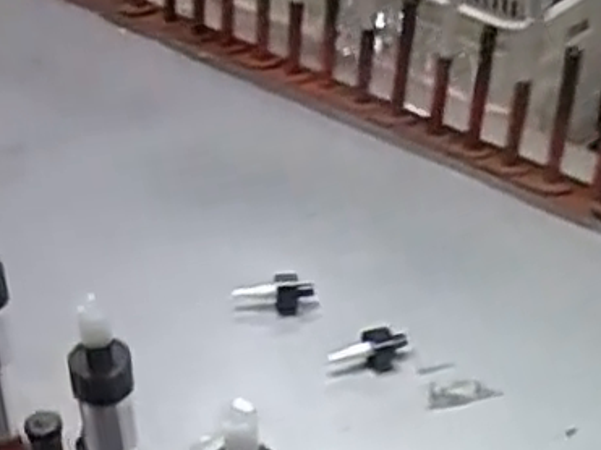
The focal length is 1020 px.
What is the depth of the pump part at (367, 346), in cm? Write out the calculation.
Opposite edges: (327, 355), (408, 341)
Real span ≈ 7.1 cm
Apparent span = √((408 - 327)² + (355 - 341)²) = 82 px
Distance from the camera = focal length × real span / apparent span = 1020 × 7.1 / 82 = 88.3 cm
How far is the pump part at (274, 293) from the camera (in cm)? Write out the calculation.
Opposite edges: (237, 307), (307, 280)
Real span ≈ 6.8 cm
Apparent span = √((307 - 237)² + (307 - 280)²) = 75 px
Distance from the camera = focal length × real span / apparent span = 1020 × 6.8 / 75 = 92.5 cm
